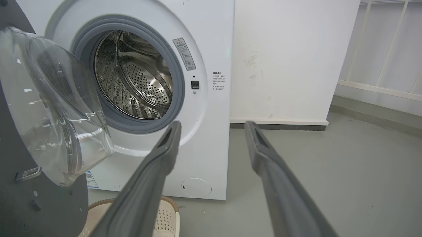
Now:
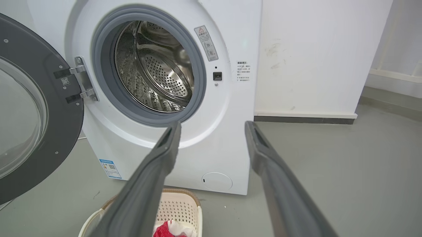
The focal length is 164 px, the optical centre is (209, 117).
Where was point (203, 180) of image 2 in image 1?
[183, 186]
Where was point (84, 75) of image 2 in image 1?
[61, 81]
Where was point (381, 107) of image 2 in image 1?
[350, 114]
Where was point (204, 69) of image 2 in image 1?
[182, 77]
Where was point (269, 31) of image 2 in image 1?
[247, 44]
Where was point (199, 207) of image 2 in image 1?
[177, 213]
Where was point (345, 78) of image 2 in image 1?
[316, 88]
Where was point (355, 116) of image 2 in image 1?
[327, 123]
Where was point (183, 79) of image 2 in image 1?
[165, 87]
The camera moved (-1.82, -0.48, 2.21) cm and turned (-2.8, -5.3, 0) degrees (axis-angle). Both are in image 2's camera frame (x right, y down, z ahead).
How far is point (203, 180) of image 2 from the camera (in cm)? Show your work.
In image 1: (183, 186)
Lens distortion: small
With the camera's turn undone = (183, 186) rotated by (2.8, 5.3, 0) degrees = (199, 176)
Disparity in x = 199 − 203 = -4 px, too small to triangulate
Estimated depth ≈ 61.4 cm
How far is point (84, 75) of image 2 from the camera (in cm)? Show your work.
In image 1: (61, 81)
Lens distortion: small
With the camera's turn undone = (61, 81) rotated by (2.8, 5.3, 0) degrees = (85, 75)
Disparity in x = 85 − 84 = 1 px, too small to triangulate
Estimated depth ≈ 48.8 cm
